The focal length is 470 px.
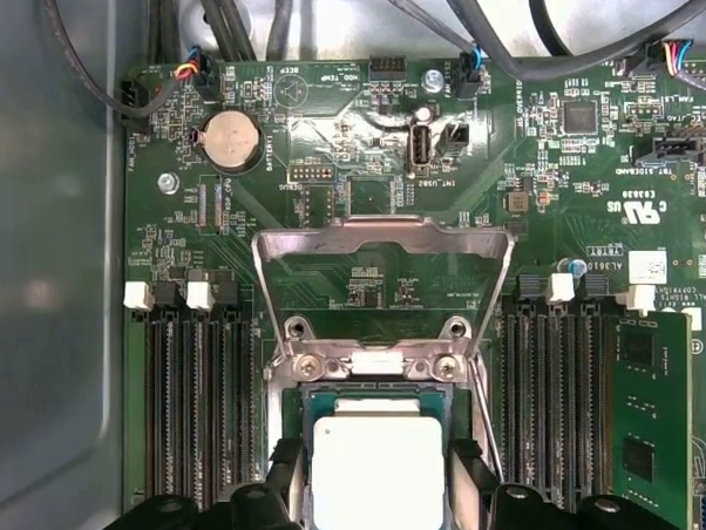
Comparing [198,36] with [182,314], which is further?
[198,36]

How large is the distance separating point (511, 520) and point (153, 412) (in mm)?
123

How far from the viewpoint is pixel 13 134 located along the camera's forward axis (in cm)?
11.7

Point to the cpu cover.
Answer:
(380,231)

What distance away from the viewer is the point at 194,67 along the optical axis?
14.9cm

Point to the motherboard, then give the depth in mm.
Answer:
[362, 177], 165 mm

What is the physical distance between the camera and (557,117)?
0.165 meters

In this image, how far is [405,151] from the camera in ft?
0.542

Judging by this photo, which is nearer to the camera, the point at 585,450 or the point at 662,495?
the point at 662,495

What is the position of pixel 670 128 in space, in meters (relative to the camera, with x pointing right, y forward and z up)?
(0.111, 0.164, 0.048)

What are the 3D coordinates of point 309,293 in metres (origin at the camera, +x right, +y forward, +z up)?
(-0.015, 0.163, -0.010)

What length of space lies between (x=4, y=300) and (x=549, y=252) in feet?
0.535

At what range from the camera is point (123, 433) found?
16.1 cm

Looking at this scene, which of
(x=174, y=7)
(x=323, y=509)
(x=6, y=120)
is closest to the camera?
(x=6, y=120)

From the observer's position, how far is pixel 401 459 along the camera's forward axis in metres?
0.149

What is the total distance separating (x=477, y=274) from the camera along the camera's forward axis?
6.39 inches

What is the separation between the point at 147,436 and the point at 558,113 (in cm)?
18.4

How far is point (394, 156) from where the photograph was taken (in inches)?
6.50

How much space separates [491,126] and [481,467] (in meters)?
0.112
